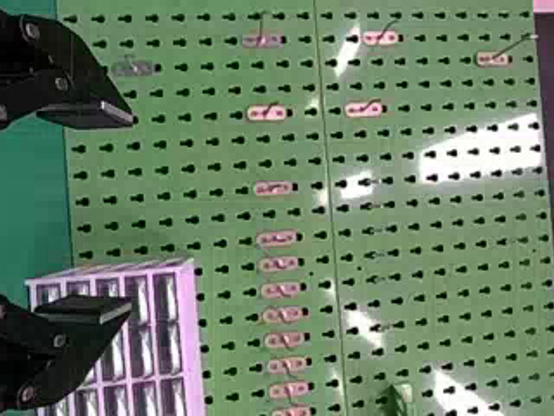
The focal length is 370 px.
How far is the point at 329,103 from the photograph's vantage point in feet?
2.487

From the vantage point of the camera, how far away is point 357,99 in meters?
0.763

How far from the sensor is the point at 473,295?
77.5 centimetres

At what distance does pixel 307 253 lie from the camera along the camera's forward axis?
745 millimetres

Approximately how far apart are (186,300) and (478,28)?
2.694 feet

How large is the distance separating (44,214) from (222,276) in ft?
1.052

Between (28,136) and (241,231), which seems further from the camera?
(241,231)

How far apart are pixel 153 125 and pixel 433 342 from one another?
2.350 feet

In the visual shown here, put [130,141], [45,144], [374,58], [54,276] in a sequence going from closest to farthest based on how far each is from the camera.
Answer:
[54,276]
[45,144]
[130,141]
[374,58]

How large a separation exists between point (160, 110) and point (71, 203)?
240 mm

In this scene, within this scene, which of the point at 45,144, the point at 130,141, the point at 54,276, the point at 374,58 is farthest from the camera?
the point at 374,58

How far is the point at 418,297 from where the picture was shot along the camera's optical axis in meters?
0.777

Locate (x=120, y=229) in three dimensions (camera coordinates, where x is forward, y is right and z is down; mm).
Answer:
(713, -295, 41)

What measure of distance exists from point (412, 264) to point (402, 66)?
414mm

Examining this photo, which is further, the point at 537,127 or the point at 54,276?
the point at 537,127

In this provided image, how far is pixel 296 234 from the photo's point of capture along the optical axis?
76.7 centimetres

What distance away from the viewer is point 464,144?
30.85 inches

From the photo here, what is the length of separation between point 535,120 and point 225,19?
2.294 ft

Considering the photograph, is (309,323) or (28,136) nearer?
(28,136)

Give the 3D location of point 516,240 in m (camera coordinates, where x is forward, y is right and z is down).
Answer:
(0.792, 0.524, 0.070)

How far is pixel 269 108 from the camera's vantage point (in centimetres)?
74.3

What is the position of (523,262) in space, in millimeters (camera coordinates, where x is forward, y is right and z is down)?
(804, 548, 121)

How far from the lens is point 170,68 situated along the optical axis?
2.406 feet
